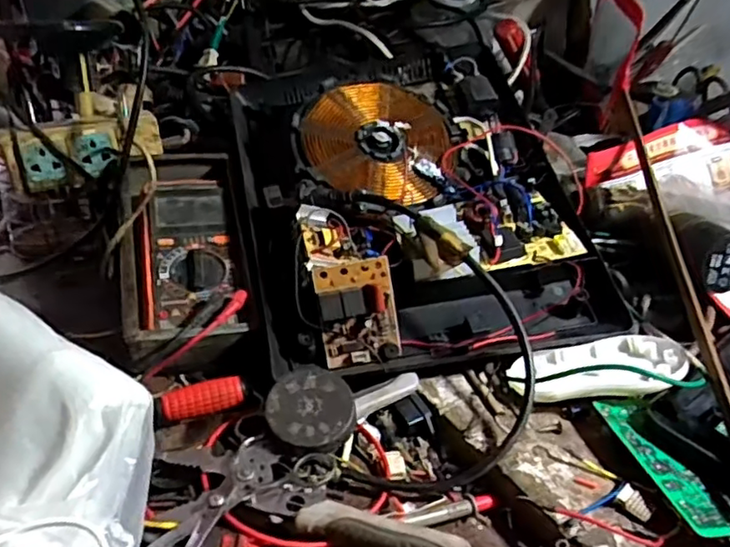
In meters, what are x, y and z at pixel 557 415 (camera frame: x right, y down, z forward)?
(0.138, 0.102, 0.443)

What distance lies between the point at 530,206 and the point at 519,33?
337 mm

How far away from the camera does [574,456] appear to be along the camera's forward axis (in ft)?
1.332

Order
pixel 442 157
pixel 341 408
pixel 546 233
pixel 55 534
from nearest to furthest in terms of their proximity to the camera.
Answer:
pixel 55 534 < pixel 341 408 < pixel 546 233 < pixel 442 157

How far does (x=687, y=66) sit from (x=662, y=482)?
62.1cm

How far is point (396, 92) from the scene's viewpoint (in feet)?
1.994

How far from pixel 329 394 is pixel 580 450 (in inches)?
6.72

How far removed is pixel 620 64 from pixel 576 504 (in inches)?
21.82

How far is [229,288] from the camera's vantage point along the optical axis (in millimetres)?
502

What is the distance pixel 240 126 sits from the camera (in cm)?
62.2

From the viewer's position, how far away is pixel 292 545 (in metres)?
0.353

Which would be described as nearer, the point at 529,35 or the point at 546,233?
the point at 546,233

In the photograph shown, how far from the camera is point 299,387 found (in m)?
0.411

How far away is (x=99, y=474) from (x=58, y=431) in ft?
0.094

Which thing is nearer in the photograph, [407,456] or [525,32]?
[407,456]

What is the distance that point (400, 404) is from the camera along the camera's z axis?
447 mm

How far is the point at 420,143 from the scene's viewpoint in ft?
1.945

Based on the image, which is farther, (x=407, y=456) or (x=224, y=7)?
(x=224, y=7)

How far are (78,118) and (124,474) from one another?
384mm

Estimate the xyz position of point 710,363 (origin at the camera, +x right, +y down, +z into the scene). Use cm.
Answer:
(23.5, 6.1, 42.1)

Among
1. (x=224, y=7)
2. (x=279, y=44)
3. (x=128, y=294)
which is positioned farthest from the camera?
(x=279, y=44)

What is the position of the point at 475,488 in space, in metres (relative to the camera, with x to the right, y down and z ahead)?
(0.074, 0.143, 0.413)

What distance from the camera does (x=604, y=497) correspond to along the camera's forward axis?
0.377 m
